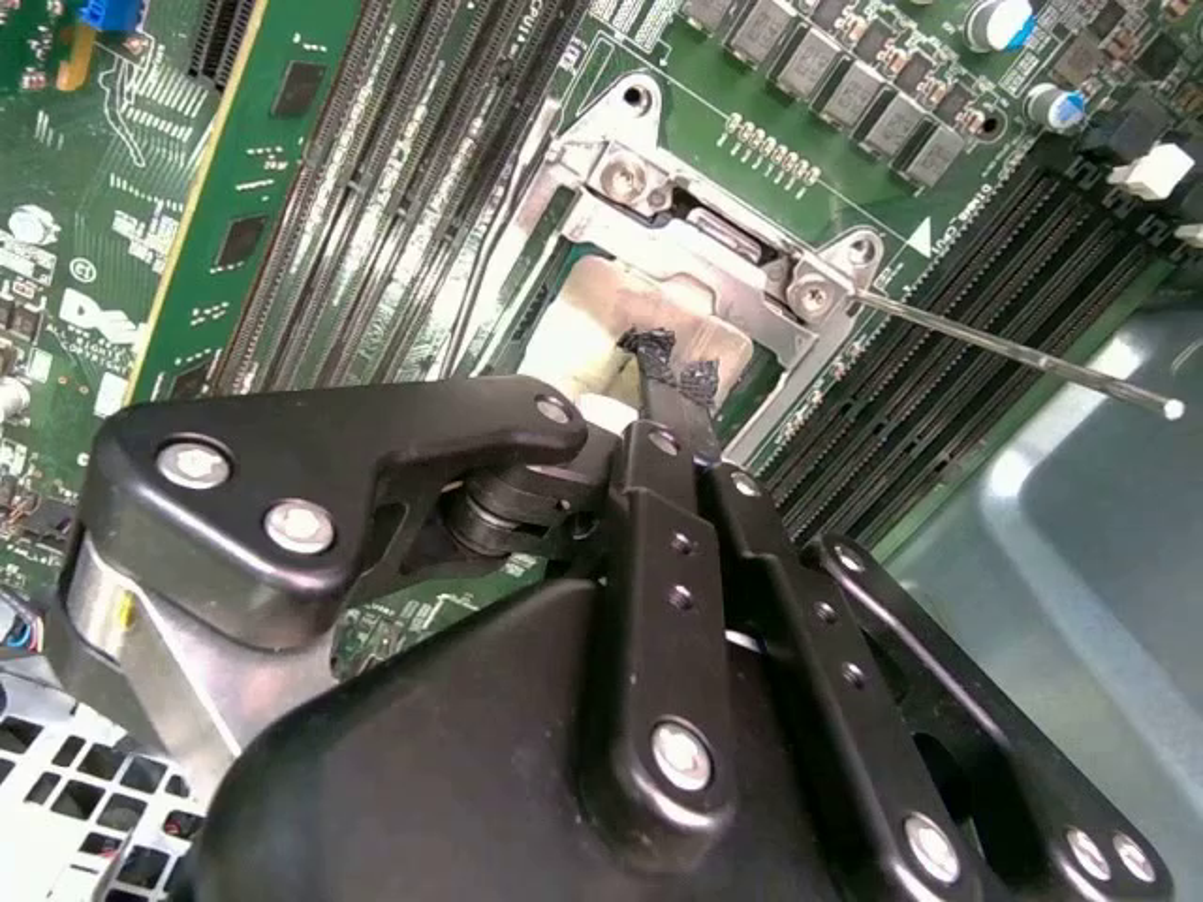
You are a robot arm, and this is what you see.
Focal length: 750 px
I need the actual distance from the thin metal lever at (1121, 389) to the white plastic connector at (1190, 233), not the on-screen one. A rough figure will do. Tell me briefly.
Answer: ~7 cm
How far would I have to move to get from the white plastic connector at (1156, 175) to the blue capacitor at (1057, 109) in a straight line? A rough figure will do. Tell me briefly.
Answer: About 2 cm apart.
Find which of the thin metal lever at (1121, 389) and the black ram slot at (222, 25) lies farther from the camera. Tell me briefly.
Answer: The black ram slot is the more distant one.
